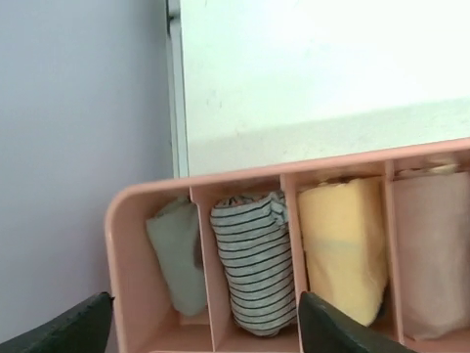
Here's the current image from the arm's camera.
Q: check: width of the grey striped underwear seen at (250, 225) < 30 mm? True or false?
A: false
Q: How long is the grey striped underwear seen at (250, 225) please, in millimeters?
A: 95 mm
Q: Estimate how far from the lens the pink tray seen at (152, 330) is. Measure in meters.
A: 0.279 m
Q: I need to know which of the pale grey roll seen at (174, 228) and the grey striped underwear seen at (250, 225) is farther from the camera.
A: the pale grey roll
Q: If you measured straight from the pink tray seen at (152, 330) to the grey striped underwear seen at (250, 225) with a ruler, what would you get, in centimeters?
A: 11.0 cm
